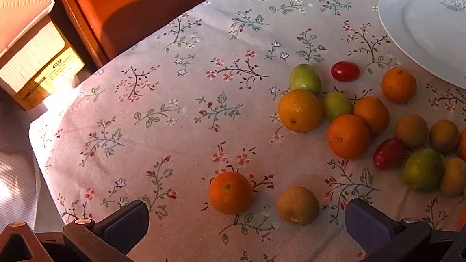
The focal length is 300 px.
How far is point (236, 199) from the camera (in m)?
0.197
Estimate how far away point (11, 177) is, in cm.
34.9
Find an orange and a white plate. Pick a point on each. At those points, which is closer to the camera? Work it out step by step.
Orange: pixel (347, 135), depth ≈ 20.9 cm
White plate: pixel (442, 25), depth ≈ 29.4 cm
Comparison: 20.9 < 29.4
Answer: orange
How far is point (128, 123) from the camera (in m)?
0.270
